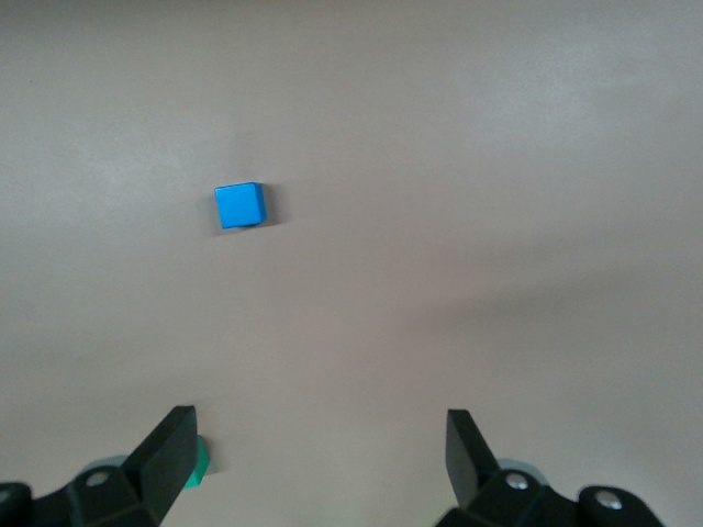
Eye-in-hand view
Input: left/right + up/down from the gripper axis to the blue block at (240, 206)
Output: Left: 12.2 centimetres and up: 8.9 centimetres.
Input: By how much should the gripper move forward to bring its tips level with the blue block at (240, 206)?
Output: 35.6 centimetres.
